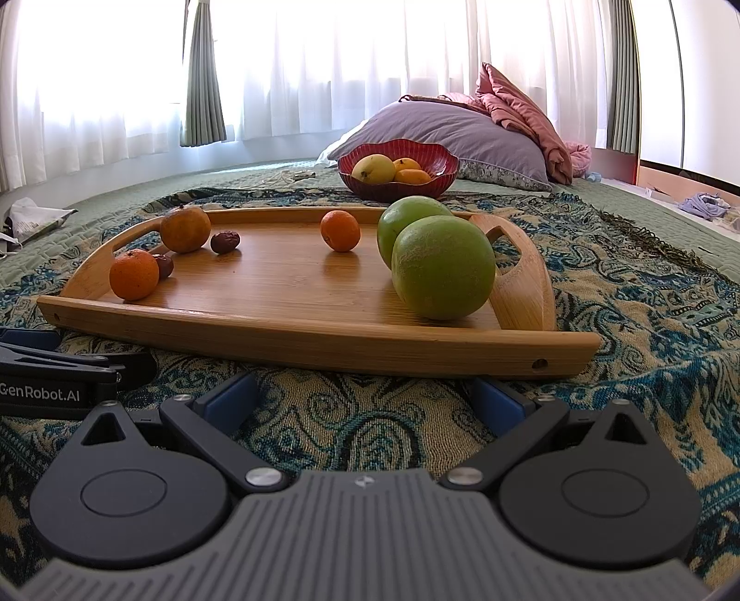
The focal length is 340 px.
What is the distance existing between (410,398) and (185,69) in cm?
196.0

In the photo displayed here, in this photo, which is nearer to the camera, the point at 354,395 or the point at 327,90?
the point at 354,395

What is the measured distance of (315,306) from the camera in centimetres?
21.3

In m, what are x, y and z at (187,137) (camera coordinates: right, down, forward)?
(-0.930, -0.821, 1.475)

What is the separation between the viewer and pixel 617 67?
1.11 m

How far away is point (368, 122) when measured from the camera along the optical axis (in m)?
1.07

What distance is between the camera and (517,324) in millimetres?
176

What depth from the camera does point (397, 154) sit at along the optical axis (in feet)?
2.19

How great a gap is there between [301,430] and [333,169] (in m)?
1.10

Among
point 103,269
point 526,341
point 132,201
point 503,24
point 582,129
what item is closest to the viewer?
point 526,341

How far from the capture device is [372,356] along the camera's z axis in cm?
15.4

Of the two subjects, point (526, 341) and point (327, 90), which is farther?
point (327, 90)

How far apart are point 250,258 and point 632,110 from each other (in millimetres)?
1892

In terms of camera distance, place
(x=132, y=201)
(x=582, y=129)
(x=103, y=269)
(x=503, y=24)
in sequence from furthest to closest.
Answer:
(x=582, y=129) > (x=503, y=24) > (x=132, y=201) > (x=103, y=269)

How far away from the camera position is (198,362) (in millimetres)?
169

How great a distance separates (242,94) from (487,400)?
1.96 m

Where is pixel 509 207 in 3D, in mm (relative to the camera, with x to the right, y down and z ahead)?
(213, -132, 474)

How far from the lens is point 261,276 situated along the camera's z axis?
255 mm

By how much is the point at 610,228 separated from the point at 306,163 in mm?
1260

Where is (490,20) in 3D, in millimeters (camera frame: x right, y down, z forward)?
(602, -1351, 1205)

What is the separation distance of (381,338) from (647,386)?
0.412 ft

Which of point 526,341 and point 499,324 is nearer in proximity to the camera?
point 526,341

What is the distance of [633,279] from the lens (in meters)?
0.25
